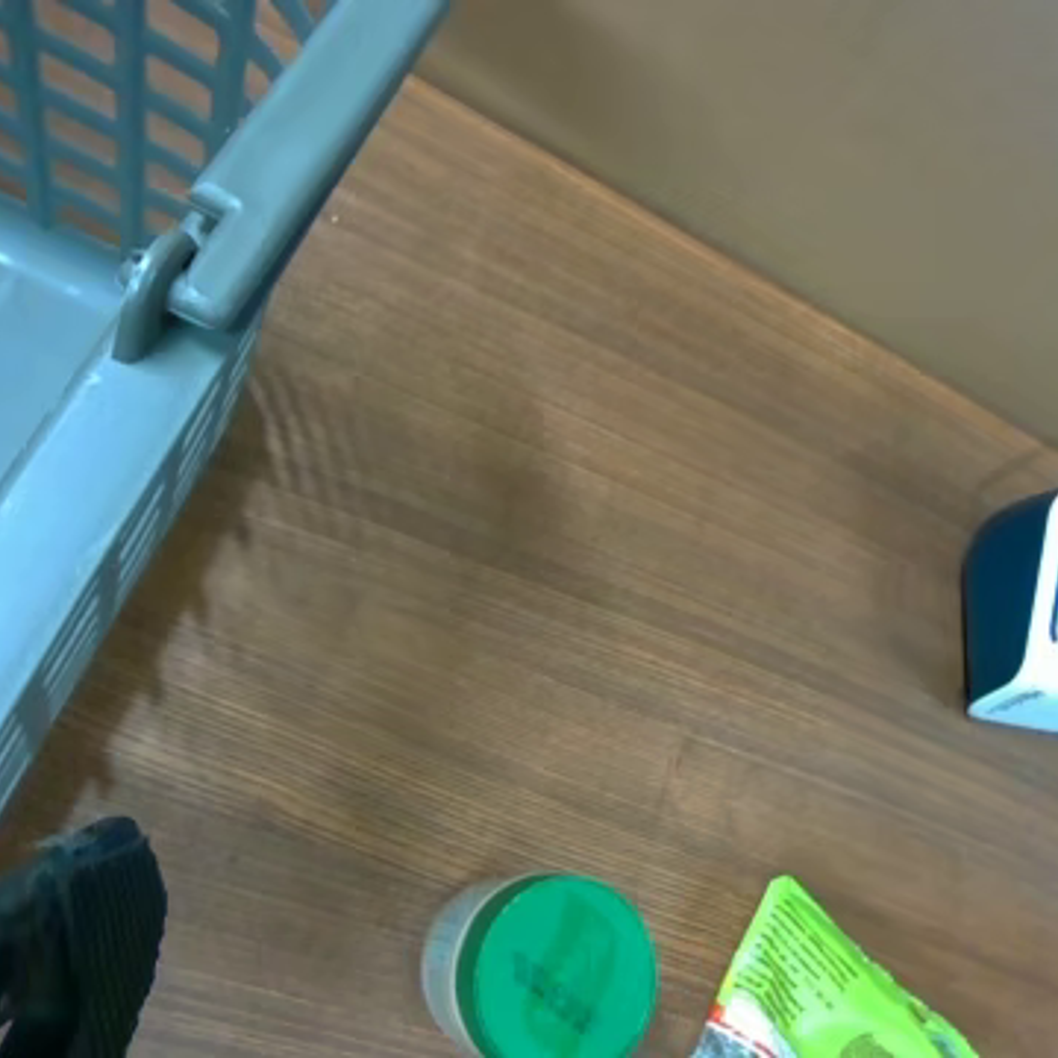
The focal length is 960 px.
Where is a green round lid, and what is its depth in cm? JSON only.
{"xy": [556, 968], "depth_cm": 32.0}
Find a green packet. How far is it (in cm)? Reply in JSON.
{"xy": [809, 1000], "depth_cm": 41.4}
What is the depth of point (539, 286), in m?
0.510
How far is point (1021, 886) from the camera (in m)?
0.505
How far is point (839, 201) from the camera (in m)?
0.512
